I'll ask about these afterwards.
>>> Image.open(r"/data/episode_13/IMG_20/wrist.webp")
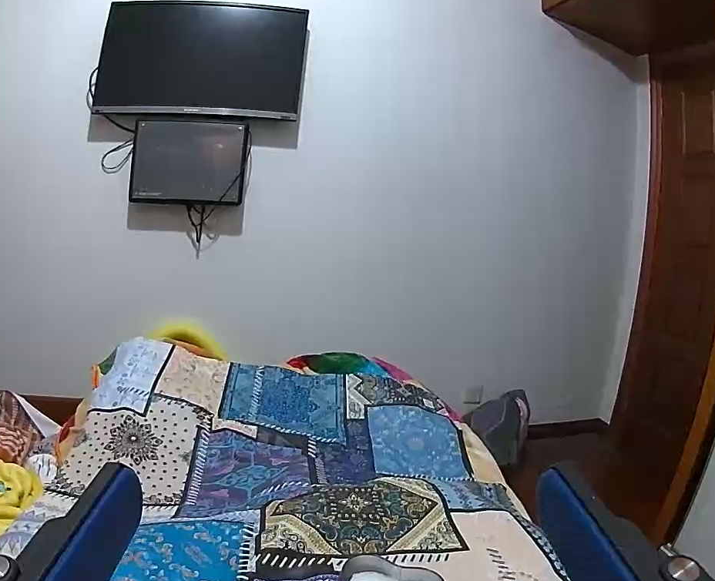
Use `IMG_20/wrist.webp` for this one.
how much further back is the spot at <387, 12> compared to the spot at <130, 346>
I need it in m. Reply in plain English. Around 0.72 metres deeper.
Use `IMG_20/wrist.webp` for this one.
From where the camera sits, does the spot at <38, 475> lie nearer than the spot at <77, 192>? yes
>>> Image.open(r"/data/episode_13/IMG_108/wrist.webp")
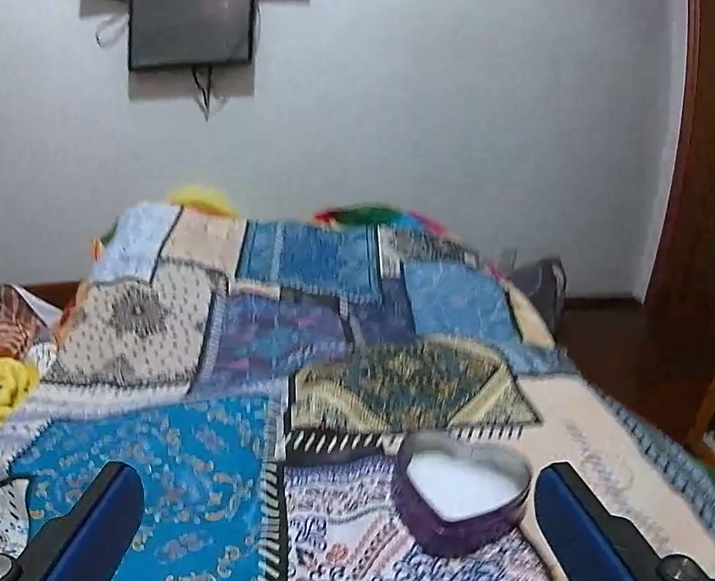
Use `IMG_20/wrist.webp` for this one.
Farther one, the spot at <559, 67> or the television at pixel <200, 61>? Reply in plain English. Probably the spot at <559, 67>.
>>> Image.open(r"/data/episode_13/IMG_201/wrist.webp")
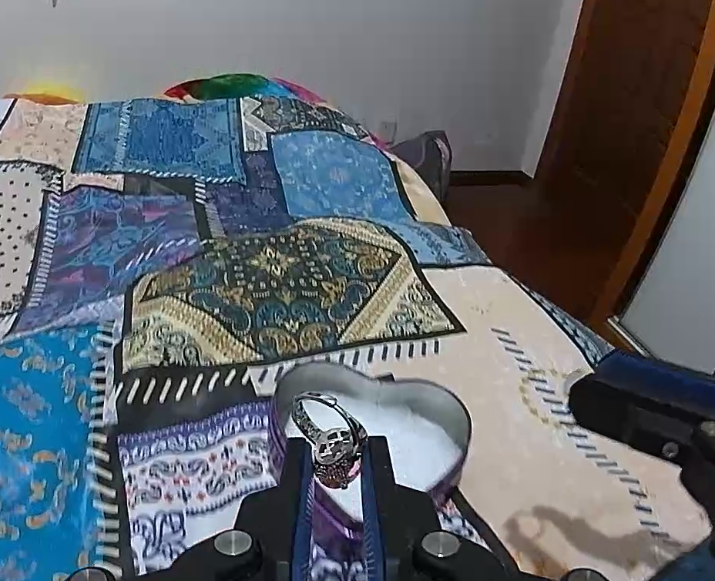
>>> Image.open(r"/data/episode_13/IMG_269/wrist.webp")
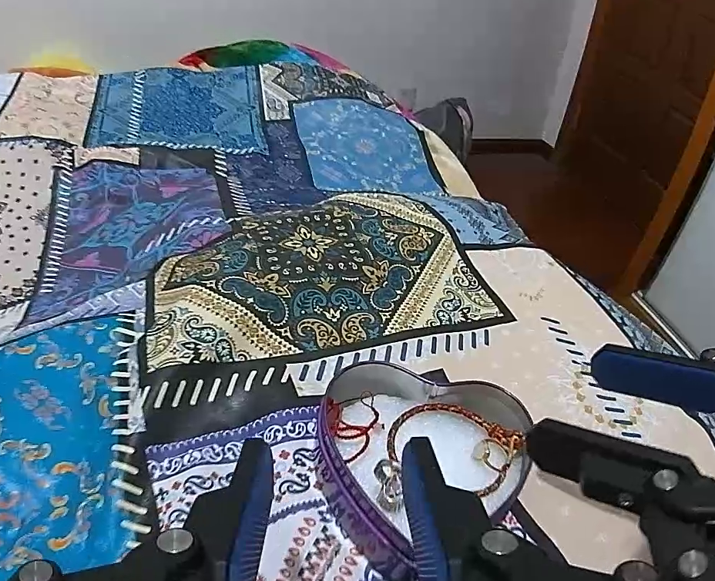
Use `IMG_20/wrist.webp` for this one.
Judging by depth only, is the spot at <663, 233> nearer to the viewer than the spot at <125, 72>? no
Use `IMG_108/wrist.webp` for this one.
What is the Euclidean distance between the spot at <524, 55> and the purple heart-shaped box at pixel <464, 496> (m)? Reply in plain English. About 1.74 metres, straight-line.
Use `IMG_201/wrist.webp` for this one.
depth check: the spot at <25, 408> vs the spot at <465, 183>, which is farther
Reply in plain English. The spot at <465, 183> is further away.
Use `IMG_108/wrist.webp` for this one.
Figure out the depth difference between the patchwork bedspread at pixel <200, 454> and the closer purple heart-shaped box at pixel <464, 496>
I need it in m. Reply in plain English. I'd say 0.07 metres.
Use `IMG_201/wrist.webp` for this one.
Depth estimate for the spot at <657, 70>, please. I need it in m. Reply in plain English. About 1.43 metres.
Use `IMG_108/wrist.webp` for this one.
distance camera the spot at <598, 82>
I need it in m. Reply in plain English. 1.67 metres, roughly.
